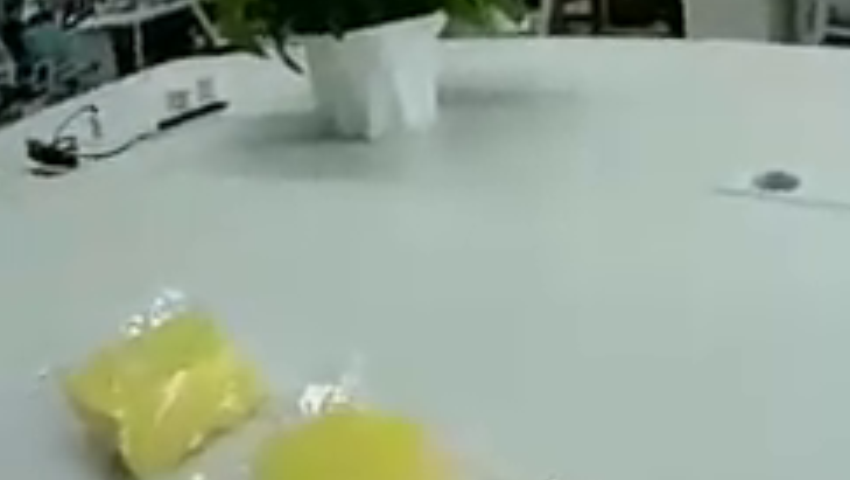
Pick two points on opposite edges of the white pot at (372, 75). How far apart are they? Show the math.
Actual size ≈ 13.7 cm
Opposite edges: (317, 92), (437, 70)
Size in the image = √((437 - 317)² + (92 - 70)²) = 122 px
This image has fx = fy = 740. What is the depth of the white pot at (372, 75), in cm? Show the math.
Distance from the camera = focal length · actual size / size in the image = 740 · 13.7 / 122 = 83.1 cm
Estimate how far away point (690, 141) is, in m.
0.678
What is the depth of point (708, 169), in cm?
61.1
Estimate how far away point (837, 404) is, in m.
0.324
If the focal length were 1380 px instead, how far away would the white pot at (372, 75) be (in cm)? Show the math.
Distance from the camera = focal length · actual size / size in the image = 1380 · 13.7 / 122 = 155.0 cm
